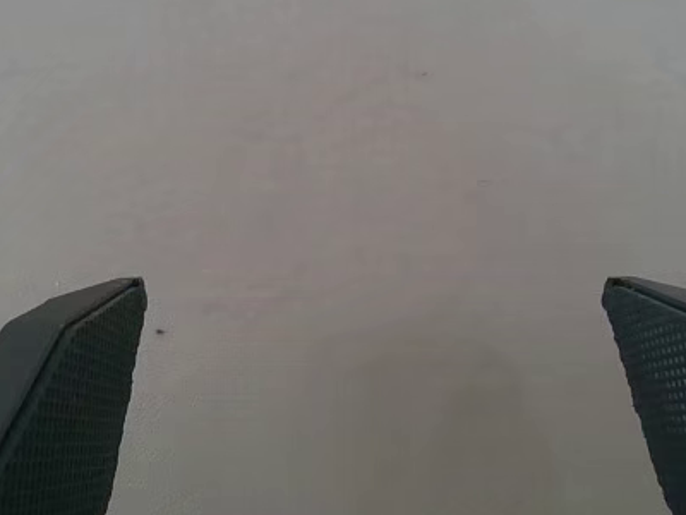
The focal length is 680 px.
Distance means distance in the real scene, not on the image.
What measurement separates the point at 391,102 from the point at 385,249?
4.8 cm

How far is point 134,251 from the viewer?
14.4cm

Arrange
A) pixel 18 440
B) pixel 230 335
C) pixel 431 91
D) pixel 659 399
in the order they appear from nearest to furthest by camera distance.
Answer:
1. pixel 18 440
2. pixel 659 399
3. pixel 230 335
4. pixel 431 91

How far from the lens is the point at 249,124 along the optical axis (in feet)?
0.55

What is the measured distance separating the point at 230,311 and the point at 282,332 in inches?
0.46

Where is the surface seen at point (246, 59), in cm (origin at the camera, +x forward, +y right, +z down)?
(17.9, -2.6, -5.3)

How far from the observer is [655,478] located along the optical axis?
0.304 feet

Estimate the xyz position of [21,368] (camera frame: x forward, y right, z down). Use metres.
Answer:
(0.067, -0.032, 0.011)

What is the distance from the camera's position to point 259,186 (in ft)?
0.51

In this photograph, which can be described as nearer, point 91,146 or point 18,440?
point 18,440

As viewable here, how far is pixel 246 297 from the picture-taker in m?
0.14

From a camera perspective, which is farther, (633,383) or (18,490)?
(633,383)

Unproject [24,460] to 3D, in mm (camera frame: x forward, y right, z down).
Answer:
(61, -29, 19)

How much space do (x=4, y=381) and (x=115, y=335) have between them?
0.02m

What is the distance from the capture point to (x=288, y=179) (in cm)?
15.8

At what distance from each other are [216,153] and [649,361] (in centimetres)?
10.6

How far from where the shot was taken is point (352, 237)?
5.83 inches

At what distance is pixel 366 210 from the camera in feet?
0.50

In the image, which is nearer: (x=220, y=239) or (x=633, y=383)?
(x=633, y=383)

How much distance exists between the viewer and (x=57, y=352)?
0.07 m

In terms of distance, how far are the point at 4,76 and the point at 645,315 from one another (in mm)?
160

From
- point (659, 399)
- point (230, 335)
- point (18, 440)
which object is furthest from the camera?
point (230, 335)

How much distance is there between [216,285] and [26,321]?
0.06 metres
